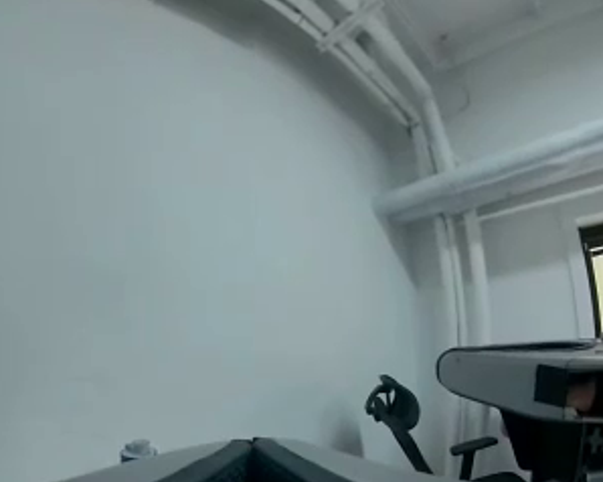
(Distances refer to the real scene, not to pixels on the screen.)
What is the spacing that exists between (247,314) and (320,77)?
1667 millimetres

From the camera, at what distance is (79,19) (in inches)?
34.04

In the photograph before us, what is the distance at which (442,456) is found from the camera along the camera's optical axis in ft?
5.403

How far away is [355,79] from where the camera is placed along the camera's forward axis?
7.716 ft

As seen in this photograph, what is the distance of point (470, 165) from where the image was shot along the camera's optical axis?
1674mm

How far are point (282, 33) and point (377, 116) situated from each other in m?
1.022

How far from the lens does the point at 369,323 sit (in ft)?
5.466

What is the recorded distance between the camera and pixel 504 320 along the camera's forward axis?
171.5 centimetres

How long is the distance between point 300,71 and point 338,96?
1.228 ft

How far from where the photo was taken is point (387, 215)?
81.81 inches

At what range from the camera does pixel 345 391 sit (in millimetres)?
1385

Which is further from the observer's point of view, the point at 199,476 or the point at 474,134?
the point at 474,134

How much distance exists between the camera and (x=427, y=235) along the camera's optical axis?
7.181 ft

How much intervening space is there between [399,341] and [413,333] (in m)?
0.222

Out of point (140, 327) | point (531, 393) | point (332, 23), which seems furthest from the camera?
point (332, 23)

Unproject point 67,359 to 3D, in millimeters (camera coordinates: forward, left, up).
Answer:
(614, 603, -298)

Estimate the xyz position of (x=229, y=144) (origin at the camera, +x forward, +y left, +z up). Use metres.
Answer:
(1.247, 0.292, 0.409)

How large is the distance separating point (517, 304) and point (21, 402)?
235.4 centimetres

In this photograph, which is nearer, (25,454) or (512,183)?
(25,454)

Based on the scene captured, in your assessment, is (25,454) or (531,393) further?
(25,454)

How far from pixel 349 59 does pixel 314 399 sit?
6.038 ft

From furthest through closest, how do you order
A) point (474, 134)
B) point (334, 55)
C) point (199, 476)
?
point (474, 134)
point (334, 55)
point (199, 476)

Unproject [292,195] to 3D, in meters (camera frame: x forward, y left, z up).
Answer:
(1.454, 0.041, 0.216)
